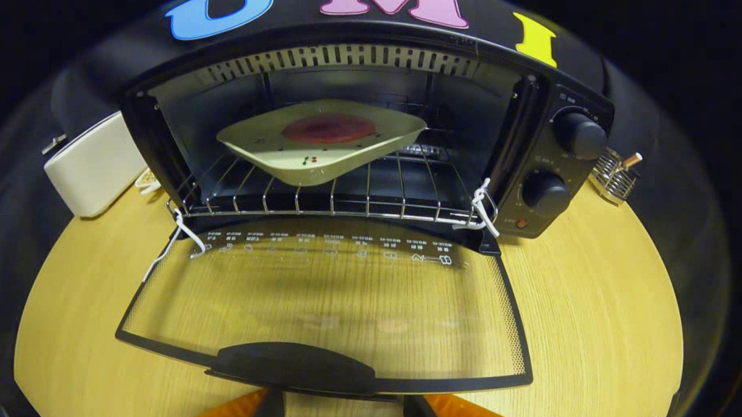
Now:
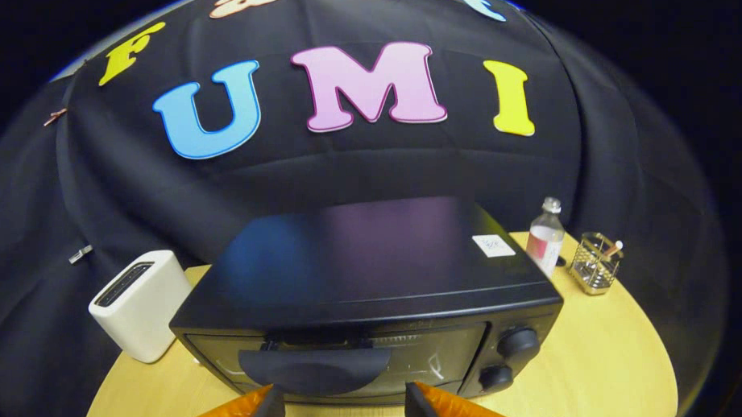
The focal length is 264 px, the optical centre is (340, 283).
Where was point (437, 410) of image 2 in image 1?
on the gripper
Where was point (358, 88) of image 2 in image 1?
out of view
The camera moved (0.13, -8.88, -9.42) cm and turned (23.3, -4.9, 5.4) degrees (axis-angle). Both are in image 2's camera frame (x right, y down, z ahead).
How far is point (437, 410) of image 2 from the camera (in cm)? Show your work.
Match in image 1: it moves with the camera, so can't triangulate
Depth ≈ 10.9 cm
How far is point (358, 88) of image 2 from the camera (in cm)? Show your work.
Match in image 1: out of view, so can't triangulate
Depth ≈ 50.6 cm
